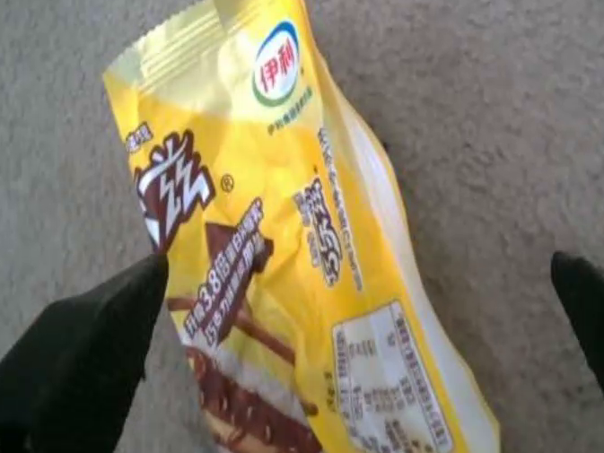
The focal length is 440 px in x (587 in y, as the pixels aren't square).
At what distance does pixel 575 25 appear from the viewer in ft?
0.478

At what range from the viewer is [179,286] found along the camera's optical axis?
0.132m

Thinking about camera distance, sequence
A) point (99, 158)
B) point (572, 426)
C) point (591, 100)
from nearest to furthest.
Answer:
point (572, 426) → point (591, 100) → point (99, 158)

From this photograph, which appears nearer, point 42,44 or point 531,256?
point 531,256

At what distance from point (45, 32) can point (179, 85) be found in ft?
0.292

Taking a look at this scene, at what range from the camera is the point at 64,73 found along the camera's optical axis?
0.589 feet

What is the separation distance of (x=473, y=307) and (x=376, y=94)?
64 mm

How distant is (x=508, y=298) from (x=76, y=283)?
0.487 ft

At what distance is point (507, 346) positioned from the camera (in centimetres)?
12.7

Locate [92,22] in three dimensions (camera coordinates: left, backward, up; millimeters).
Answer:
(84, -182, 61)

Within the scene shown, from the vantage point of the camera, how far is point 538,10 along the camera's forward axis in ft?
0.489

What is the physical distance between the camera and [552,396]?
0.121 meters

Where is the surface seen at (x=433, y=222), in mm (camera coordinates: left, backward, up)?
(-42, -141, 1)

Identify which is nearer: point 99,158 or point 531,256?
point 531,256

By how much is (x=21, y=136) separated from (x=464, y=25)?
0.561 ft

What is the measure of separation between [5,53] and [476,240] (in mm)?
193

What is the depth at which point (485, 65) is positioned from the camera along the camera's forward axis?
0.149 metres

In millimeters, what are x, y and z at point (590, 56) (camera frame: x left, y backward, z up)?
(-96, -143, 42)

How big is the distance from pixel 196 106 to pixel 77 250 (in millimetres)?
69

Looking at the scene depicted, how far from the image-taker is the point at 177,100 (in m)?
0.135

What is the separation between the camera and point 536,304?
0.420ft

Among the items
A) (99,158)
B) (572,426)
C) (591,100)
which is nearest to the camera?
(572,426)
